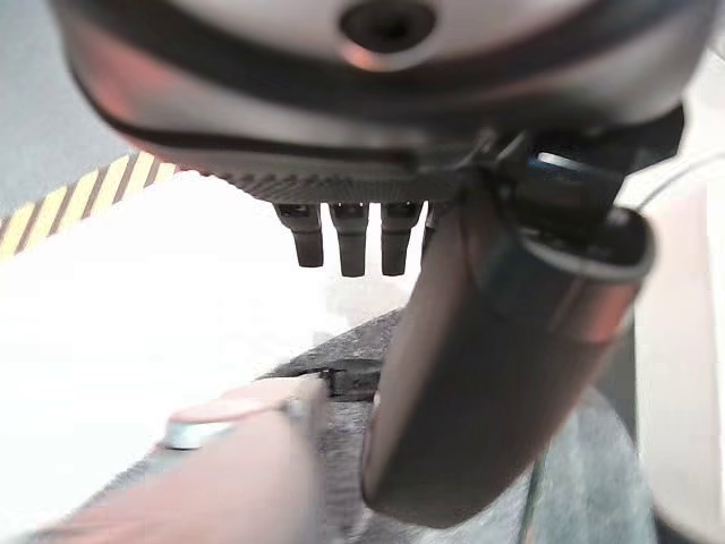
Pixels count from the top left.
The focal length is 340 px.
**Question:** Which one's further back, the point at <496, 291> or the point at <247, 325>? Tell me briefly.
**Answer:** The point at <247, 325>, by depth.

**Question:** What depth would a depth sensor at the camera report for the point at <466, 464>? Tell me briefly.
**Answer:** 3.4 in.

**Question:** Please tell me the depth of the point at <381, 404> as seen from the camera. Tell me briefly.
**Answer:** Roughly 4.1 in.

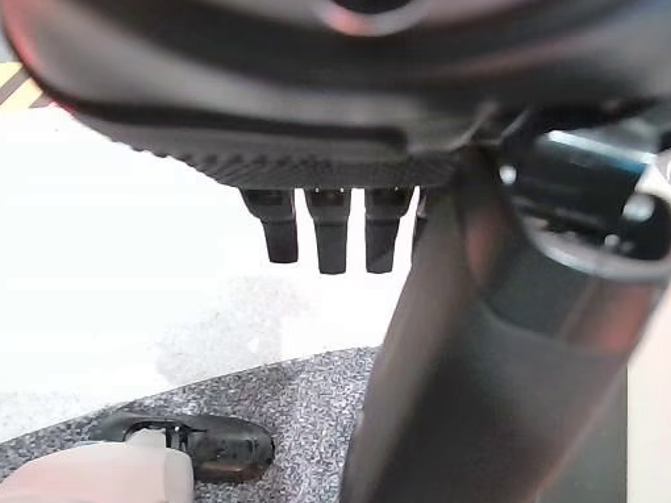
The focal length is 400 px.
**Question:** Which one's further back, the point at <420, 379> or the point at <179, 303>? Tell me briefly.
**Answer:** The point at <179, 303>, by depth.

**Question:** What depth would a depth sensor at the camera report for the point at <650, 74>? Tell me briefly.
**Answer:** 2.1 in.

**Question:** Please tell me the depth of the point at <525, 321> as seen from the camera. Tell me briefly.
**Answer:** Roughly 2.5 in.

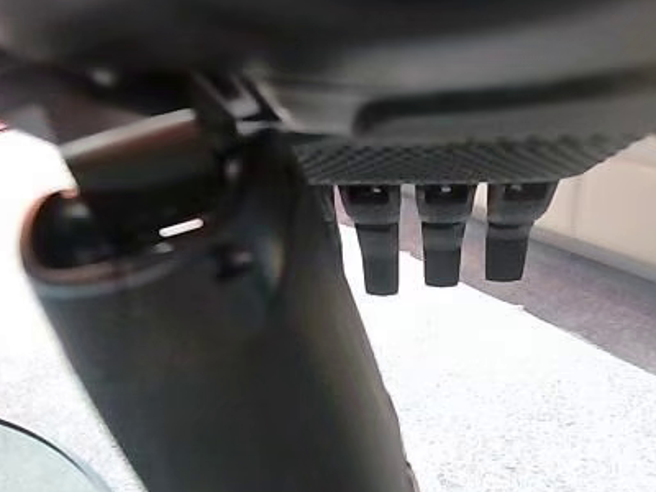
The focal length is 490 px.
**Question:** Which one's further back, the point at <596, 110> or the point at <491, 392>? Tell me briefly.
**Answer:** The point at <491, 392>, by depth.

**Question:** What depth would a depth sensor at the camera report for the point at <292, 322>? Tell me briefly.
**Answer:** 2.7 in.

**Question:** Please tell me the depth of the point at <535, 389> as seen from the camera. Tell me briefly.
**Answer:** Roughly 26.2 in.

